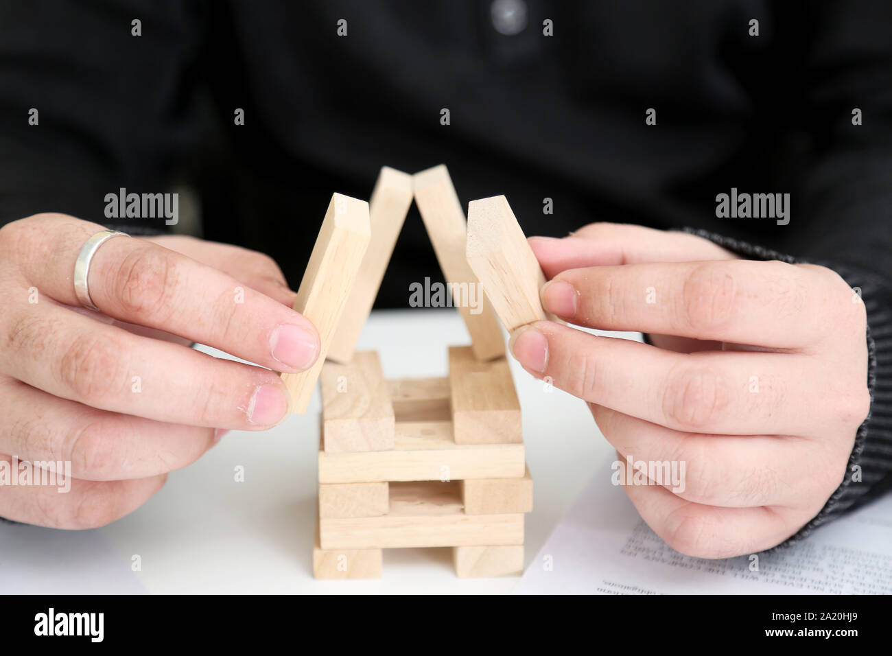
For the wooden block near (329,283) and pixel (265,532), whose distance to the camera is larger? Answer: Pixel (265,532) is farther.
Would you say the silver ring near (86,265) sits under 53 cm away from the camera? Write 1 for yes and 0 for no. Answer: 1
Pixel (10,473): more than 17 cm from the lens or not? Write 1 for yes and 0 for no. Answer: 1
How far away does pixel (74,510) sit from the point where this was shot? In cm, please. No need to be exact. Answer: The camera is 33 cm from pixel (74,510).
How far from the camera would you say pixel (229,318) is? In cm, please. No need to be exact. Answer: The depth is 30 cm.
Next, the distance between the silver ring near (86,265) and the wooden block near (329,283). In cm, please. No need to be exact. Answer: Roughly 7 cm.
